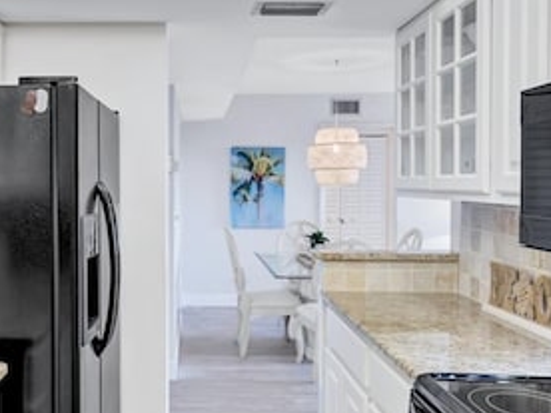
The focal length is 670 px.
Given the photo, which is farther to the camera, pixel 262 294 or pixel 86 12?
pixel 262 294

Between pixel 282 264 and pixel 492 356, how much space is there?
4139 millimetres

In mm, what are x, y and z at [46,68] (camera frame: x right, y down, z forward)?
(-1084, -653, 3040)

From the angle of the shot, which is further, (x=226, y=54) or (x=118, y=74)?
(x=226, y=54)

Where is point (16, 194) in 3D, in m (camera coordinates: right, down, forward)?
(-0.79, -0.04, 1.94)

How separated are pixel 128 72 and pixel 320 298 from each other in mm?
1406

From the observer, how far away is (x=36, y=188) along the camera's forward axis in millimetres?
1956

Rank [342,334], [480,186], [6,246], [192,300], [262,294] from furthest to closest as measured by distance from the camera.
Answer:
1. [192,300]
2. [262,294]
3. [342,334]
4. [480,186]
5. [6,246]

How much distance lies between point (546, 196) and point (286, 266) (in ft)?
14.4

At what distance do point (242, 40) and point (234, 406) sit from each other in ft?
7.57

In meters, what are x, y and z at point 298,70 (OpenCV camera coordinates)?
(0.20, -1.31, 6.48)

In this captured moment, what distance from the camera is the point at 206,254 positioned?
25.5 feet

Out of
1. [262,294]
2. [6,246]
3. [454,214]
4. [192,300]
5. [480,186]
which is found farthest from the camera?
[192,300]

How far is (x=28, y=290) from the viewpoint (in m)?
1.96

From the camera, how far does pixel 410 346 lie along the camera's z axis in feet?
7.01

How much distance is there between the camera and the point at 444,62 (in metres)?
2.72

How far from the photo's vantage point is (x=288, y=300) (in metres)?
5.67

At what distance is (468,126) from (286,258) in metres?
4.23

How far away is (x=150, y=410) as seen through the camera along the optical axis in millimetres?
3107

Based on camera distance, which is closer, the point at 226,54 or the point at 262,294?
the point at 226,54

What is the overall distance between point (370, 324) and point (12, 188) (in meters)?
1.32

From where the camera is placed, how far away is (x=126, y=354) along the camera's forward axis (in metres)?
3.08

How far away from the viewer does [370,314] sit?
2651 millimetres
